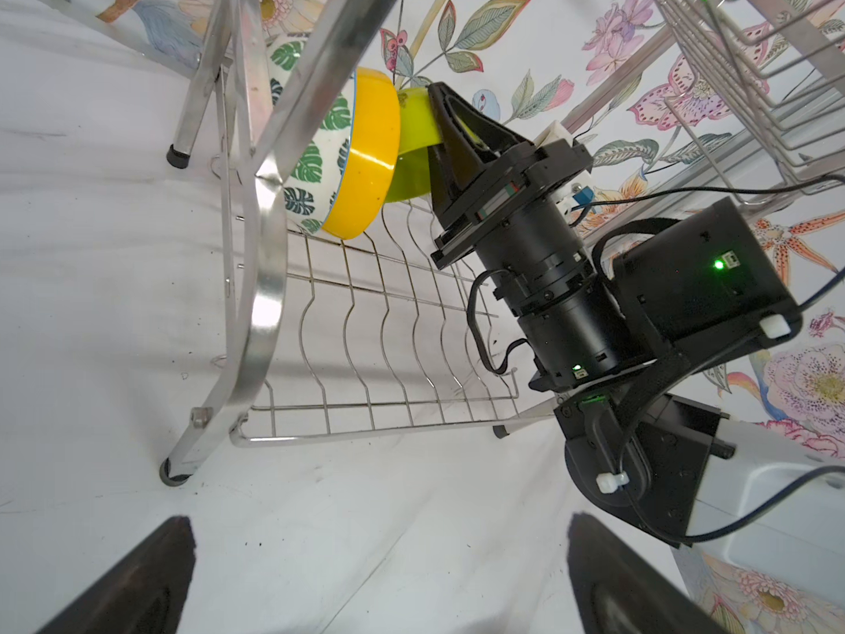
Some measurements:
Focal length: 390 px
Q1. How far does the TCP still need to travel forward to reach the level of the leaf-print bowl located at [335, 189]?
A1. 17.1 cm

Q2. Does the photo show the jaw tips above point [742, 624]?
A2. yes

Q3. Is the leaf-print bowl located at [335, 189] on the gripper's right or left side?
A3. left

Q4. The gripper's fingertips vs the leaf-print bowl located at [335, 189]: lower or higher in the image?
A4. lower

